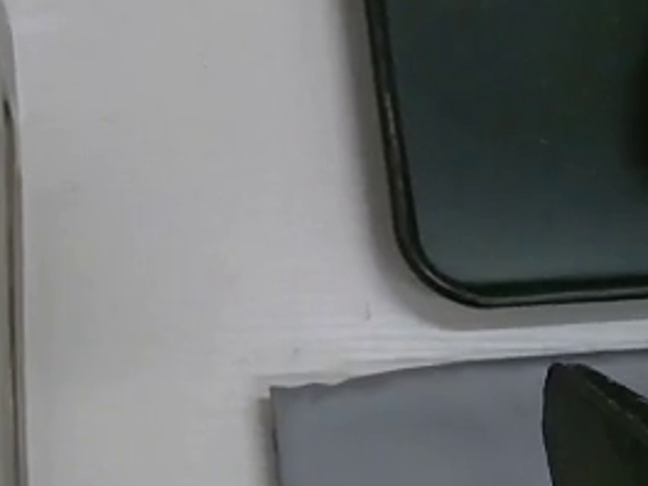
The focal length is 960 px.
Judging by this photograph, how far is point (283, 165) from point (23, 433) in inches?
6.10

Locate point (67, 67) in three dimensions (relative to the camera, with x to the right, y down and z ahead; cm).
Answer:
(-11.3, -7.7, 42.0)

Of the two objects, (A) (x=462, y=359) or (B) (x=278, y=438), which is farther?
(A) (x=462, y=359)

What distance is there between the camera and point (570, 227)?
0.43m

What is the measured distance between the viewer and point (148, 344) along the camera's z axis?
383mm

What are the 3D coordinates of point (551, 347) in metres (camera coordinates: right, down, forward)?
(0.095, 0.044, 0.406)

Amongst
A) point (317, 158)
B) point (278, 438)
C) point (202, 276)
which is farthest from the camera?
point (317, 158)

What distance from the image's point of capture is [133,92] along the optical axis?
0.42 metres

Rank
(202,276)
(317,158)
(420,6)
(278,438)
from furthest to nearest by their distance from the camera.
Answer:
1. (420,6)
2. (317,158)
3. (202,276)
4. (278,438)

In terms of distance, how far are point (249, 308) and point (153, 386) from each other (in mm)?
50

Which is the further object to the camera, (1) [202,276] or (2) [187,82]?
(2) [187,82]

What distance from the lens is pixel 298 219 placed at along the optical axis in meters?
0.41

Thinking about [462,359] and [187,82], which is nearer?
[462,359]

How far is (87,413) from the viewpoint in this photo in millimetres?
370

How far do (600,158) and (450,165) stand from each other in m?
0.07

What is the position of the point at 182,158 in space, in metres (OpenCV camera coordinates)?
(-0.061, -0.036, 0.413)

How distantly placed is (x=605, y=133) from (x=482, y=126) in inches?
2.29

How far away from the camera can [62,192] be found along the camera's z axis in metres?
0.40

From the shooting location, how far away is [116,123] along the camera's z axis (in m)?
0.41

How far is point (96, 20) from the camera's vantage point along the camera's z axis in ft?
1.41

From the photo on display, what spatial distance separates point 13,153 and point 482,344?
0.21m

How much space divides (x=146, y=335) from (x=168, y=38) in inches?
5.40

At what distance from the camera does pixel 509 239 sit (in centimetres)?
42.2
